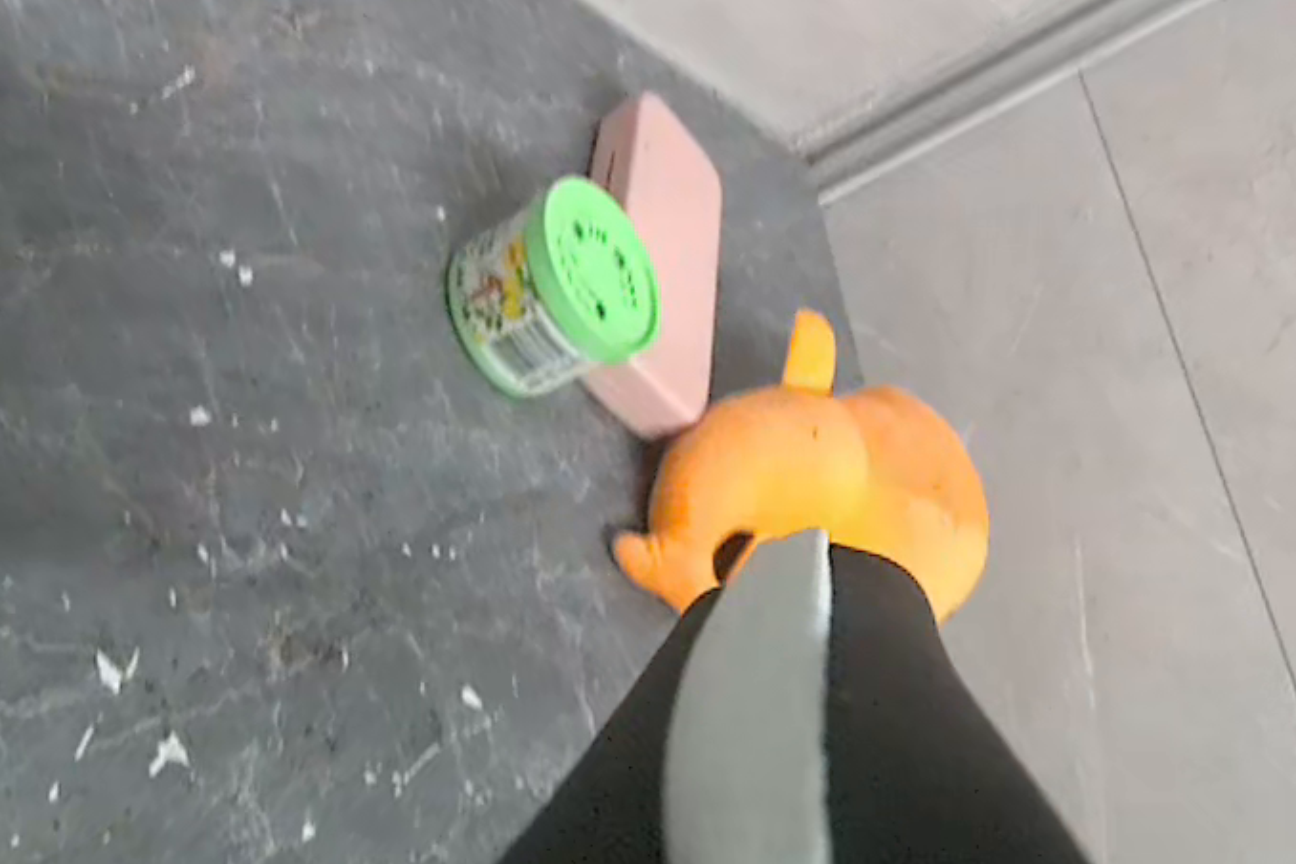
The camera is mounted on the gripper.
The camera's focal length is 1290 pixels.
**Tell me if the green-lidded jar would slide into a 7 inches opening without touching the sides. Reply YES or NO.**
YES

